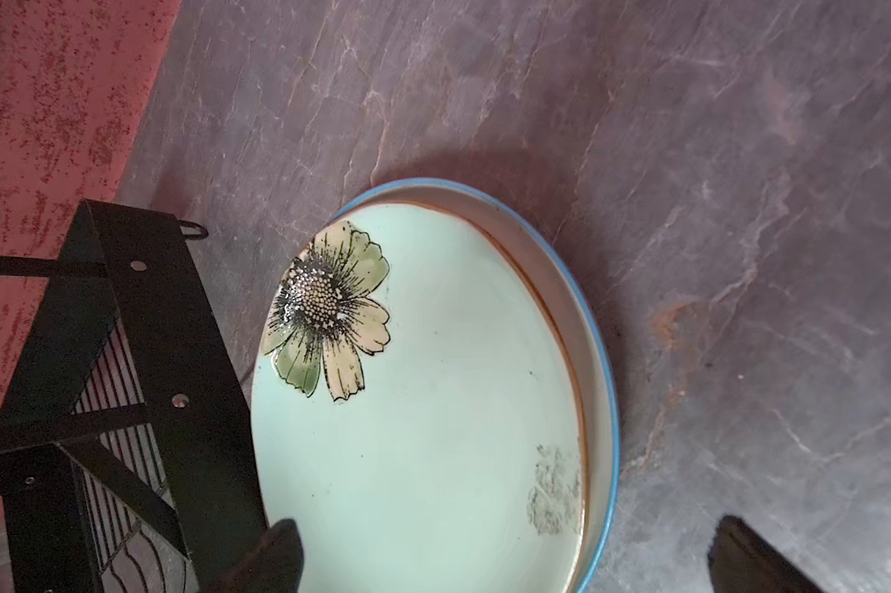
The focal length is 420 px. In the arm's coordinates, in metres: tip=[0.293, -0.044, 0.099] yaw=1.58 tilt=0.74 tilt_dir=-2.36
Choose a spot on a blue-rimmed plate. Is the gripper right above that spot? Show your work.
Blue-rimmed plate: at (605, 397)
Spot straight below the gripper: (586, 472)
Error right in the picture ≈ 0.004 m
Error up in the picture ≈ 0.023 m
Picture right, in the arm's axes = (cos(yaw), sin(yaw)) = (cos(1.58), sin(1.58)) = (-0.009, 1.000)
Picture up, in the arm's axes = (-sin(yaw), cos(yaw)) = (-1.000, -0.009)
Move = error right · picture right + error up · picture up = 0.004 · (-0.009, 1.000) + 0.023 · (-1.000, -0.009) = (-0.023, 0.004) m
Target = tip + move = (0.293, -0.044) + (-0.023, 0.004) = (0.270, -0.040) m
Length of the move = √((-0.023)² + 0.004²) = 0.023 m
Lined up (within 0.02 m)? 0.023 ≥ 0.02, so no
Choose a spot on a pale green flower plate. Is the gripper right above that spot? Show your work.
Pale green flower plate: at (427, 462)
Spot straight below the gripper: (586, 472)
Error right in the picture ≈ -0.087 m
Error up in the picture ≈ -0.015 m (measured in the arm's xy plane; from this camera angle, the point appears above the landing spot)
Picture right, in the arm's axes = (cos(yaw), sin(yaw)) = (cos(1.58), sin(1.58)) = (-0.009, 1.000)
Picture up, in the arm's axes = (-sin(yaw), cos(yaw)) = (-1.000, -0.009)
Move = error right · picture right + error up · picture up = -0.087 · (-0.009, 1.000) + (-0.015) · (-1.000, -0.009) = (0.016, -0.087) m
Target = tip + move = (0.293, -0.044) + (0.016, -0.087) = (0.309, -0.131) m
Length of the move = √(0.016² + (-0.087)²) = 0.088 m
Lined up (within 0.02 m)? 0.088 ≥ 0.02, so no
